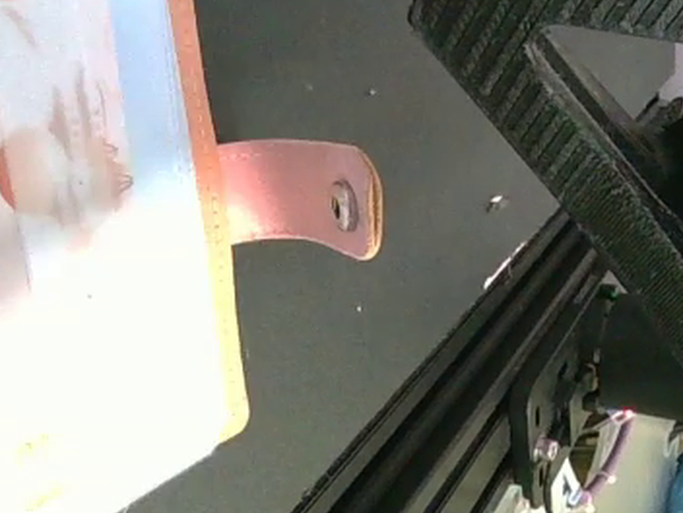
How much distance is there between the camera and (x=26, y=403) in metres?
0.120

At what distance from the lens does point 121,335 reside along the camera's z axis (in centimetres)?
13.4

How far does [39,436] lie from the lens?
122 mm

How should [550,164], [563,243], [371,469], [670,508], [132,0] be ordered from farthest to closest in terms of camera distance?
[670,508] → [563,243] → [371,469] → [132,0] → [550,164]

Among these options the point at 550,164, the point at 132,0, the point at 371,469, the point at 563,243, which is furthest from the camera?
the point at 563,243

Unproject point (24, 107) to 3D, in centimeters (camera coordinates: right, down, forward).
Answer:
(-4.6, -2.1, 11.6)

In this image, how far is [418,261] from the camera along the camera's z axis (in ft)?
0.808

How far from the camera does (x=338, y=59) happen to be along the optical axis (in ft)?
0.656

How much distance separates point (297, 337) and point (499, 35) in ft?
0.371

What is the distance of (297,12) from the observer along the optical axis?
0.185 metres

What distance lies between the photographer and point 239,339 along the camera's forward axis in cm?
17.6

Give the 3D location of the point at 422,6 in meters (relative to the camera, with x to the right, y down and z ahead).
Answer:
(0.010, -0.032, 0.099)

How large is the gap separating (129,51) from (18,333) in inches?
1.97

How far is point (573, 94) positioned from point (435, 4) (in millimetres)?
24

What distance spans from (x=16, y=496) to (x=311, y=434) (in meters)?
0.096

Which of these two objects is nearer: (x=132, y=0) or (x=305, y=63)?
(x=132, y=0)

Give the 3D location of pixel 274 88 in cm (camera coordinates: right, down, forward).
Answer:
(-1.5, -3.8, 18.0)

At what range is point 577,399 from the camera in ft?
1.238

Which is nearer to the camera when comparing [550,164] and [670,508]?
[550,164]

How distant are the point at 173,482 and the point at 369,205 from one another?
0.242ft

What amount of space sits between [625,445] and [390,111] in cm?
40.7

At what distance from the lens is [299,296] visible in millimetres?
195

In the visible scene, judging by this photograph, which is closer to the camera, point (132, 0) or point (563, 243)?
point (132, 0)
